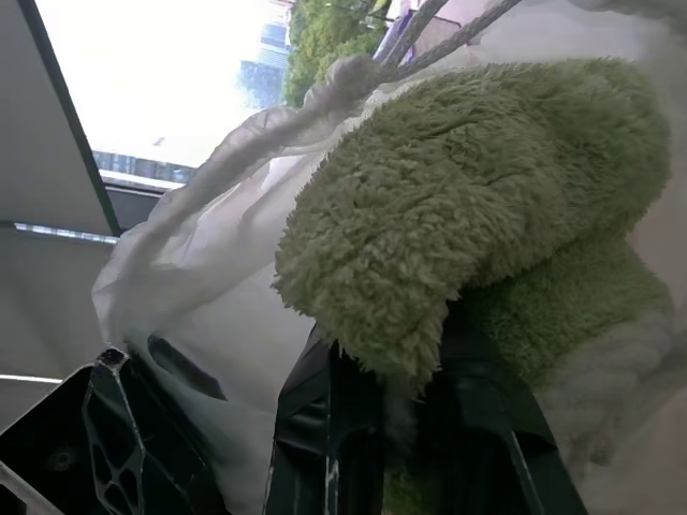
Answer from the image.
(1) So how far away from us is the fluffy light green towel at pixel (x=483, y=192) in this picture? Round it. Reply in plain English.
Solution: The estimated depth of the fluffy light green towel at pixel (x=483, y=192) from the camera is 7 centimeters.
(2) Quick one: the spot at pixel (x=496, y=206) or the spot at pixel (x=93, y=459), which is farther out from the camera? Reply in plain English.
Solution: When the spot at pixel (x=93, y=459) and the spot at pixel (x=496, y=206) are compared by camera distance, the farther is the spot at pixel (x=93, y=459).
(3) Measure how far the fluffy light green towel at pixel (x=483, y=192) and the spot at pixel (x=521, y=232) are from each other. Round it. Reply in plain English.
Solution: The fluffy light green towel at pixel (x=483, y=192) and the spot at pixel (x=521, y=232) are 1 centimeter apart.
(4) How far apart, point to point, are the spot at pixel (x=496, y=206) and the spot at pixel (x=351, y=357)? Round it. Reply in plain English.
Solution: The spot at pixel (x=496, y=206) and the spot at pixel (x=351, y=357) sit about 3 centimeters from each other.
